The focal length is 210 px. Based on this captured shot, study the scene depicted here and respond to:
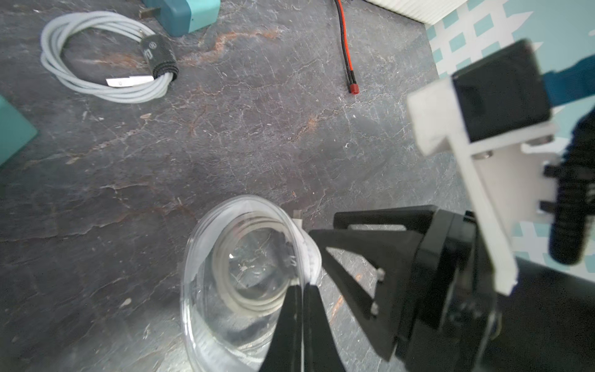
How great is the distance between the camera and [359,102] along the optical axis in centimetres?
29.6

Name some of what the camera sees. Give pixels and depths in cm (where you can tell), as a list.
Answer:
- coiled white cable (226, 273)
- teal charger (186, 13): 15.6 cm
- clear pouch (222, 299)
- loose coiled cable (106, 55)

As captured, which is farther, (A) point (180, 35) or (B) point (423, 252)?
(A) point (180, 35)

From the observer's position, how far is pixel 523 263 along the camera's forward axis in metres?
0.103

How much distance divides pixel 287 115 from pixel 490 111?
0.166 m

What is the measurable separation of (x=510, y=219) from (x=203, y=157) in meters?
0.191

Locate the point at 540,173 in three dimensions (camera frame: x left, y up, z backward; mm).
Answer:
(-104, 3, -90)

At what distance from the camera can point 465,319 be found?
2.93 inches

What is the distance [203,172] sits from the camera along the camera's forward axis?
0.163 m

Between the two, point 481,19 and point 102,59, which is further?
point 481,19

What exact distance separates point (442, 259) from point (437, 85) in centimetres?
7.8

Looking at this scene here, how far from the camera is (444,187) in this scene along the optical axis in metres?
0.396

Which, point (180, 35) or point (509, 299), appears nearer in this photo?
point (509, 299)

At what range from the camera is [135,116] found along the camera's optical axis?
14.5 centimetres

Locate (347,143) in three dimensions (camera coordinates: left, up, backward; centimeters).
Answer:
(-6.0, 4.4, -26.4)

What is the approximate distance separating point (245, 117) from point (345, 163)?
128mm

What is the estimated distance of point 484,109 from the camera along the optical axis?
87 mm

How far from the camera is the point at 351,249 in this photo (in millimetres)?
128
